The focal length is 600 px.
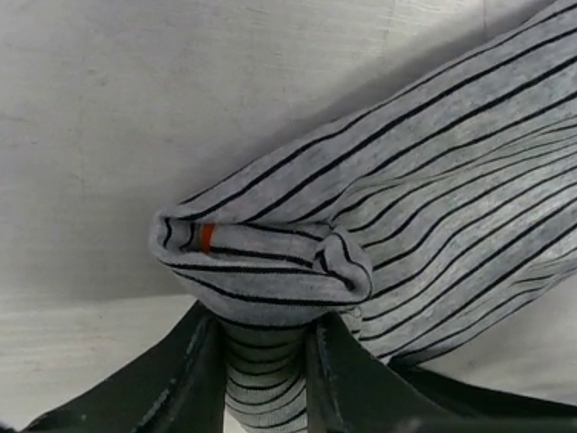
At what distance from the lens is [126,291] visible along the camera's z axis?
146mm

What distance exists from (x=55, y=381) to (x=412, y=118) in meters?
0.114

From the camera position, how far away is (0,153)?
0.112 m

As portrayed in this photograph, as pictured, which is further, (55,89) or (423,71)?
(423,71)

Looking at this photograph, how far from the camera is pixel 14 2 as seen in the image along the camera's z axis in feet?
0.315

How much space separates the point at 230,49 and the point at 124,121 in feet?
0.080

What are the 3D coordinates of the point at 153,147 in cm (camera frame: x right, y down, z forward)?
(-2.7, -1.4, 12.3)

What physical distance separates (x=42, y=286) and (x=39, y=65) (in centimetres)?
5.4

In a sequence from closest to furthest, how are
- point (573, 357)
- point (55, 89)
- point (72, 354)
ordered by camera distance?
point (55, 89) → point (72, 354) → point (573, 357)

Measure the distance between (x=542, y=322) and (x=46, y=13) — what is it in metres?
0.210

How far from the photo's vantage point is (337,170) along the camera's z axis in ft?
0.437

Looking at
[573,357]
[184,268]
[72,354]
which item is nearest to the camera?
[184,268]

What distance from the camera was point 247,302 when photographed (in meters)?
0.132

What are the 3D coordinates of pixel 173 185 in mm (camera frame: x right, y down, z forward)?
(-25, -7, 131)

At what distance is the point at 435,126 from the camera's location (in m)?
0.134

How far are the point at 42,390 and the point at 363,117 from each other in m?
0.111

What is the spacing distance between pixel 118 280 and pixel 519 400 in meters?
0.118

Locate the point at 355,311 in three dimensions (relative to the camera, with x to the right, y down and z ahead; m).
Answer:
(0.018, 0.025, 0.160)

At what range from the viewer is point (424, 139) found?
135mm

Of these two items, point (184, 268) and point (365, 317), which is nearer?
point (184, 268)

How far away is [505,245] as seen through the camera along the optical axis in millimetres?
165

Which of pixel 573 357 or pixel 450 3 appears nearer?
pixel 450 3

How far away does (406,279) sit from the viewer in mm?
160
